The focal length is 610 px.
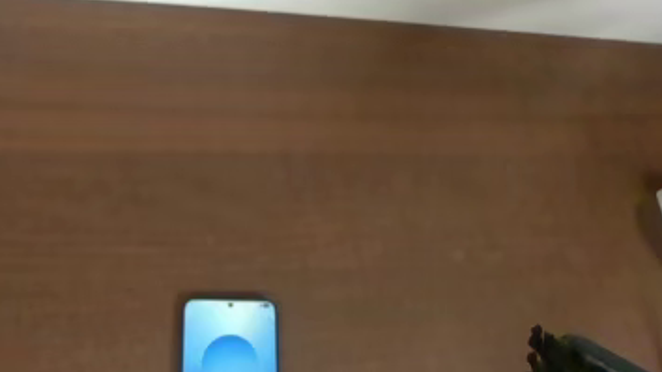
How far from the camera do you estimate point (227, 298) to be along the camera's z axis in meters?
0.488

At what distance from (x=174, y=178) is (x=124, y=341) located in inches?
5.38

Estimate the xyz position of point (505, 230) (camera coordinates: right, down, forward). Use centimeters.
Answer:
(16.7, 4.2, 61.3)

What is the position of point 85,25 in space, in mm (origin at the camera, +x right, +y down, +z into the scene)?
(-222, -145, 519)

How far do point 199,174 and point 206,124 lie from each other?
49mm

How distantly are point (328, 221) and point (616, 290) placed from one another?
306 millimetres

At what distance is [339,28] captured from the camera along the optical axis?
24.50 inches

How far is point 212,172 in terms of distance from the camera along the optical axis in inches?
20.43

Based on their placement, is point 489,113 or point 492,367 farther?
point 489,113

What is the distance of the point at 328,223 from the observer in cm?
54.4

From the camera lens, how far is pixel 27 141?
1.533ft

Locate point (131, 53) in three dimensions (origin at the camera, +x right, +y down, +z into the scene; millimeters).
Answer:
(-180, -120, 527)

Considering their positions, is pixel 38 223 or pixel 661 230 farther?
pixel 661 230

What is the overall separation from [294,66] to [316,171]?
0.109 meters

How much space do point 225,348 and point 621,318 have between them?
1.296 feet

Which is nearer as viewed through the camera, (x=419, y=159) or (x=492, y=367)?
(x=492, y=367)

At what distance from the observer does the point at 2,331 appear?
1.372ft

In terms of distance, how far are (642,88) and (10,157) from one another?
70.2cm

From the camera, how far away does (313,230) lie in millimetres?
536

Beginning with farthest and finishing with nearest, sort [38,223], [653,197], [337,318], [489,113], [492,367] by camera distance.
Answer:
[653,197] → [489,113] → [492,367] → [337,318] → [38,223]

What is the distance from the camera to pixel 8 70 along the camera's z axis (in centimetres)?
48.0

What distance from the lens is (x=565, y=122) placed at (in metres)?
0.693

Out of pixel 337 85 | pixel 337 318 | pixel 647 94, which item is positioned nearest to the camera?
pixel 337 318
